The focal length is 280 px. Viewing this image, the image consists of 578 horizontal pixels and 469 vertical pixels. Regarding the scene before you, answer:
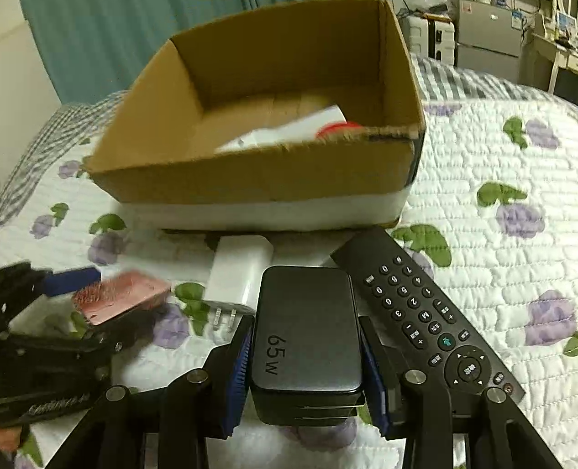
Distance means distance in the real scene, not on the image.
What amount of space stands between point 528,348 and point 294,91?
321 mm

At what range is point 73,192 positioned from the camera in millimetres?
298

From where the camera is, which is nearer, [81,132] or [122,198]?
[122,198]

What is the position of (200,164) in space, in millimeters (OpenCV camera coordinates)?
(-45, -36, 135)

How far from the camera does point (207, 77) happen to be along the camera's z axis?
27.7 centimetres

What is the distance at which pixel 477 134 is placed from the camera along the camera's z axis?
21.7 cm

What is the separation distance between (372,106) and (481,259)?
0.591 ft

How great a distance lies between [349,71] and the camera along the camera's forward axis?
0.258 m

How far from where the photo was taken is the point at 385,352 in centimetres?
8.4

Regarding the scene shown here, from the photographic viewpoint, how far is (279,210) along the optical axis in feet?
0.553

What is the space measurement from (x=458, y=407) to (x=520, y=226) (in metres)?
0.175

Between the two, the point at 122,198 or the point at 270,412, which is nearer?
the point at 270,412

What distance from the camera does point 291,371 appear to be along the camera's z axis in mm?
86

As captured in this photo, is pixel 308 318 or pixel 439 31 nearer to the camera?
pixel 308 318

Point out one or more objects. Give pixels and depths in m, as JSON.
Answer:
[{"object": "floral quilted bed", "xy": [511, 162], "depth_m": 0.192}, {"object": "cardboard box", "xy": [260, 180], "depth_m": 0.144}, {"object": "remote", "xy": [424, 313], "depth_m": 0.138}, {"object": "white charger", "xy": [238, 276], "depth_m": 0.186}]

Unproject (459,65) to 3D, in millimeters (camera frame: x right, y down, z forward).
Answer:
(948, -987, 1171)

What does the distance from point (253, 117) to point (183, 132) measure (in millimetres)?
77

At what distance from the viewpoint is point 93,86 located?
86.7 centimetres
